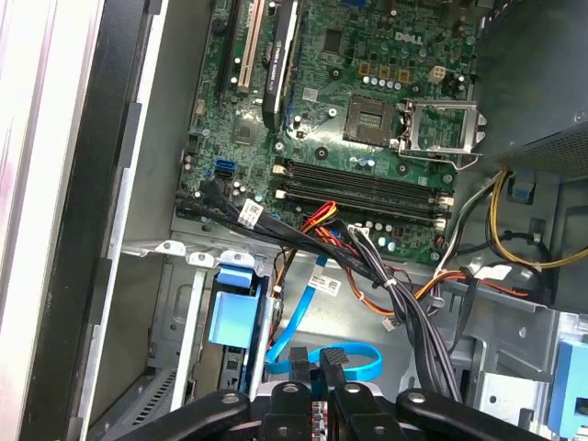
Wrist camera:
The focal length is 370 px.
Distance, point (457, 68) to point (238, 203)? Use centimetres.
23.7
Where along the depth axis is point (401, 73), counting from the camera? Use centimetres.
32.6
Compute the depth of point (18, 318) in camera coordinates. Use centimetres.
33.6
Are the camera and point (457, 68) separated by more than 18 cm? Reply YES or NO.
YES
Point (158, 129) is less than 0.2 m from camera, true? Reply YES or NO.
NO
